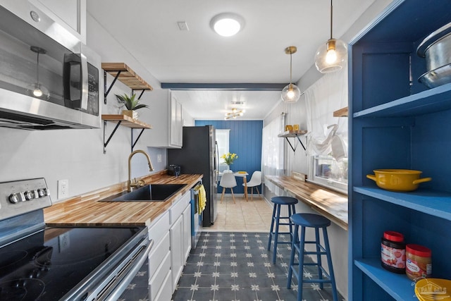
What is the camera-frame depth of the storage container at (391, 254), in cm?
90.9
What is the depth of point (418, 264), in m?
0.825
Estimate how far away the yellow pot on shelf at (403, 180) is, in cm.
84.9
